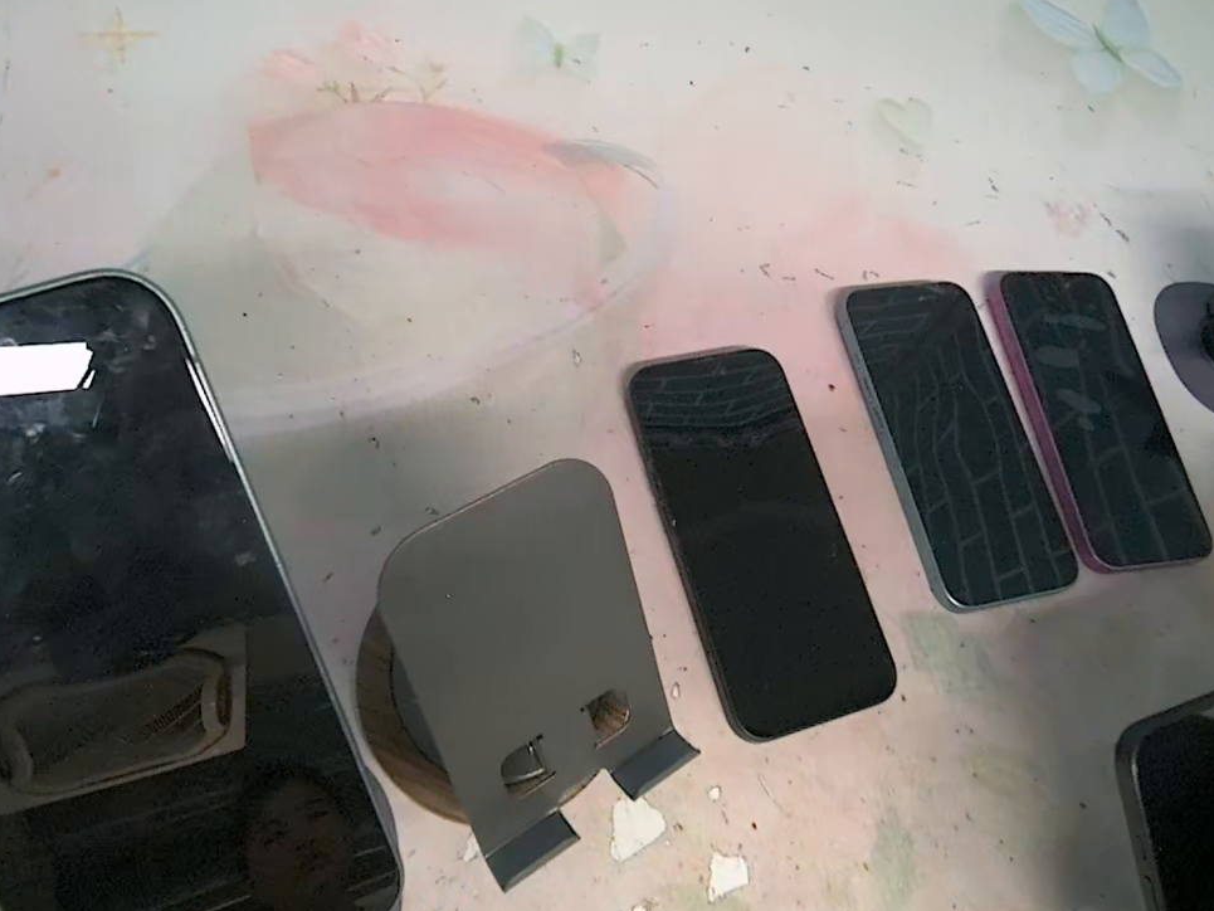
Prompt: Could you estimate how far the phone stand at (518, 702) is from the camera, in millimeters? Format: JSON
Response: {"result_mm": 233}

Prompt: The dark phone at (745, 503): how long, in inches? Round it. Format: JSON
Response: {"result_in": 6}

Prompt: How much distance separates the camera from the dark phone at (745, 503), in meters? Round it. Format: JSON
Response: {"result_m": 0.34}

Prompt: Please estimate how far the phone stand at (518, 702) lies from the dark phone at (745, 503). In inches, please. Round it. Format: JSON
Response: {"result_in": 6}

